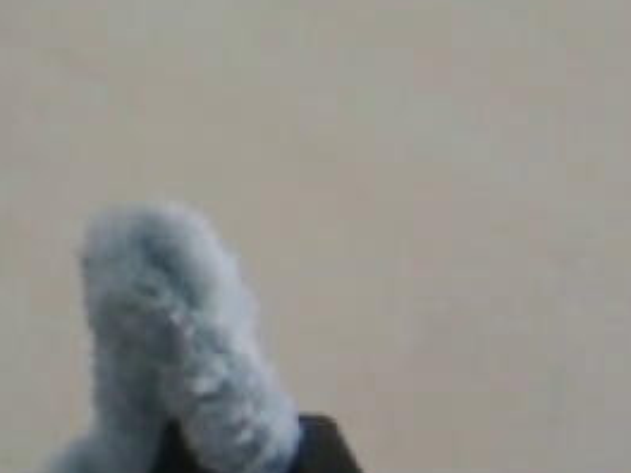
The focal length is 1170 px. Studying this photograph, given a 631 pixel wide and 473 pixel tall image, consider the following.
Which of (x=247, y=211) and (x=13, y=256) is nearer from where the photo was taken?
(x=13, y=256)

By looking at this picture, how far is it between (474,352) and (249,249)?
3.83 inches

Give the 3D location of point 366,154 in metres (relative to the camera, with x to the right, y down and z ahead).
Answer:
(0.021, -0.034, 0.485)

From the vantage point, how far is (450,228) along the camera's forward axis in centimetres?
48.6

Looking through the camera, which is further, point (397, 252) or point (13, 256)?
point (397, 252)

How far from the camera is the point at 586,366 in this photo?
1.583 feet

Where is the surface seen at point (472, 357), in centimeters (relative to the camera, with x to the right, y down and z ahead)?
(6.0, 4.7, 46.2)

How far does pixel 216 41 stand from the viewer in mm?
480

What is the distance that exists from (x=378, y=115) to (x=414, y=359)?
0.11 m

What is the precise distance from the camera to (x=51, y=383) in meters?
0.39

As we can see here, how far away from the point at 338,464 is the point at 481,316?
1.221 ft

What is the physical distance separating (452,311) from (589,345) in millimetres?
62

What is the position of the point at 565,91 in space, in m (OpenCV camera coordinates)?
(0.115, -0.067, 0.547)

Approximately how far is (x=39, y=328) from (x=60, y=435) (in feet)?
0.12

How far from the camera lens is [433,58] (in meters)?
0.52

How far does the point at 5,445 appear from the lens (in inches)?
14.77

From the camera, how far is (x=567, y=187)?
52.1cm

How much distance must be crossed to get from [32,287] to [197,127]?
0.317 ft

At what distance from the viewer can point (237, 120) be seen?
467 millimetres

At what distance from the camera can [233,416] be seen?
10.8 centimetres
